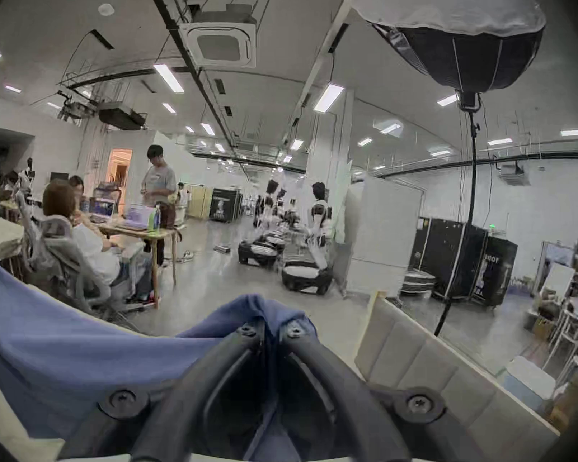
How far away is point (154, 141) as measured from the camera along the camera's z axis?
5.092 m

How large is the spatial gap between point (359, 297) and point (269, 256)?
1674 mm

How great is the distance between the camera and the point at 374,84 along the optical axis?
441.5cm

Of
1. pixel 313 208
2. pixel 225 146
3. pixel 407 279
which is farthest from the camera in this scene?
pixel 225 146

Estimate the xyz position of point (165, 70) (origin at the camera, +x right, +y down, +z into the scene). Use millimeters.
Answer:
(-2318, -3097, 2618)

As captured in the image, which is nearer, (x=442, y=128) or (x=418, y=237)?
(x=418, y=237)

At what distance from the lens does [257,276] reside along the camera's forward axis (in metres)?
3.156

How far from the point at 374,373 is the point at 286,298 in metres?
1.962

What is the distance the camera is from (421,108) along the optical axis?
4.715 metres

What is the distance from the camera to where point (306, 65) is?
13.372 feet

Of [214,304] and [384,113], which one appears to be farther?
[384,113]

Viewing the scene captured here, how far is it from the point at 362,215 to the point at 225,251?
2.782 m

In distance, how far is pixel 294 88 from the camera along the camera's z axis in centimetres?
520.7

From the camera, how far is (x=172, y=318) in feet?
5.094

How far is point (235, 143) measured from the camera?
24.372ft

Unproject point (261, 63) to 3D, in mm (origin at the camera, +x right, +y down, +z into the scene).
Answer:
(-662, -4517, 4283)

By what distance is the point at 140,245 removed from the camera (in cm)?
117.9

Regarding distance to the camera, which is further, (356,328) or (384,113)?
(384,113)

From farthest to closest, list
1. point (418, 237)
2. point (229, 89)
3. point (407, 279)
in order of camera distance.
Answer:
1. point (229, 89)
2. point (418, 237)
3. point (407, 279)

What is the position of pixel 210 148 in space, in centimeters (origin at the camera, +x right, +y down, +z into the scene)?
(-302.4, -322.2, 718.1)

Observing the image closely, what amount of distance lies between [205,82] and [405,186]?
4.950 metres

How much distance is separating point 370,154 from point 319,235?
16.485 ft

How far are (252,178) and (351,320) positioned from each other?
20.304 ft
